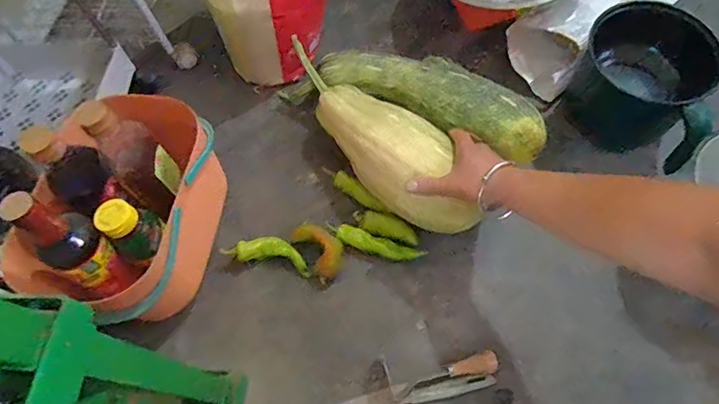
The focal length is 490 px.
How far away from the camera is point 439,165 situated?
0.599 m

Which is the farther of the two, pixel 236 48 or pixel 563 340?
pixel 236 48

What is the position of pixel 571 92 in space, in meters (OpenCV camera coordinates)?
(0.307, -0.158, 0.697)

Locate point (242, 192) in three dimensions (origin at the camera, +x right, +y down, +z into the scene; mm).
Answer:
(-171, -14, 738)

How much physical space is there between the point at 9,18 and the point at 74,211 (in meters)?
0.479

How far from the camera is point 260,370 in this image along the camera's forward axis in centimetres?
62.2

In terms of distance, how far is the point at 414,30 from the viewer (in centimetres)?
86.0

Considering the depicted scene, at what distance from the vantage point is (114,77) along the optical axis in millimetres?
767

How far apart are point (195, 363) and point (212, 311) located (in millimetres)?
64

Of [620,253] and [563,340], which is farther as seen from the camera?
[563,340]

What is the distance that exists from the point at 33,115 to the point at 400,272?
0.609m

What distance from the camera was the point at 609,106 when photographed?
669mm

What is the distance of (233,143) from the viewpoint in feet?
2.584

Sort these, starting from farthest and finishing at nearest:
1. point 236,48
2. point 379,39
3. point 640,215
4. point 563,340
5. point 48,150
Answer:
1. point 379,39
2. point 236,48
3. point 563,340
4. point 48,150
5. point 640,215

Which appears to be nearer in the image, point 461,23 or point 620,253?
point 620,253

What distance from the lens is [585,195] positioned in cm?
42.8

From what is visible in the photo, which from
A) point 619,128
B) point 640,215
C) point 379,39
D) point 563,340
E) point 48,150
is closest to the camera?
point 640,215

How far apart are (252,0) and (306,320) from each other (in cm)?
44.8

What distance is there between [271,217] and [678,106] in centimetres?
55.5

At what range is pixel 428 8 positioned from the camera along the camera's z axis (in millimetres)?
835

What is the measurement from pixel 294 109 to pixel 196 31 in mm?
248

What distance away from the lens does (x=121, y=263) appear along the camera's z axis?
0.588m

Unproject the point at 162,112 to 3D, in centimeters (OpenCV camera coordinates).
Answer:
(-24.1, -11.1, 61.8)
